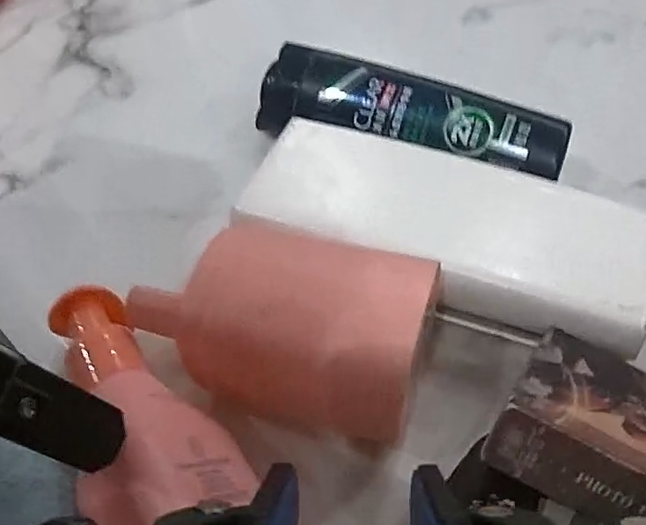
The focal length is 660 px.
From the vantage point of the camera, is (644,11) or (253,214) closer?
(253,214)

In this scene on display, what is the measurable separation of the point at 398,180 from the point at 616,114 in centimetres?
14.1

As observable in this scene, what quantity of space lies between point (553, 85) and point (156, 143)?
0.197 m

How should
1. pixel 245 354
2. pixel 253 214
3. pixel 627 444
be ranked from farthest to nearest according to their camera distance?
pixel 253 214 > pixel 245 354 > pixel 627 444

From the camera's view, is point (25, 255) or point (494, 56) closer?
point (25, 255)

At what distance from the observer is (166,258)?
25.8cm

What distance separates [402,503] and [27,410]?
0.122m

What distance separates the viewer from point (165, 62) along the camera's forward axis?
34.1 centimetres

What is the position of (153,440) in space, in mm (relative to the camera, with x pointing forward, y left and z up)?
(165, 45, -46)

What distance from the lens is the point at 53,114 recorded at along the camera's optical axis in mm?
324

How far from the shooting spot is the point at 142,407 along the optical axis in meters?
0.174

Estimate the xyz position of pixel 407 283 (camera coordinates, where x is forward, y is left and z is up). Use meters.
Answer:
(0.179, -0.023, -0.006)

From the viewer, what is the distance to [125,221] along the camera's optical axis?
27.2 centimetres

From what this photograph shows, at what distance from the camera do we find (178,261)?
25.6cm

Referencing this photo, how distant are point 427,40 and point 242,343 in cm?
22.6

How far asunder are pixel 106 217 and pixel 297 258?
12.3 cm

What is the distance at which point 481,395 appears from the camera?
21.3 cm

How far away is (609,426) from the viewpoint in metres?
0.161

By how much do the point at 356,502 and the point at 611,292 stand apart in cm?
10.7

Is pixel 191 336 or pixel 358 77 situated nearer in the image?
pixel 191 336

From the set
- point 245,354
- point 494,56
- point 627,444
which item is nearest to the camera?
point 627,444

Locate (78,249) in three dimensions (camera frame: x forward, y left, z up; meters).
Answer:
(0.265, 0.103, 0.007)

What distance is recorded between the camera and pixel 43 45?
0.370 metres
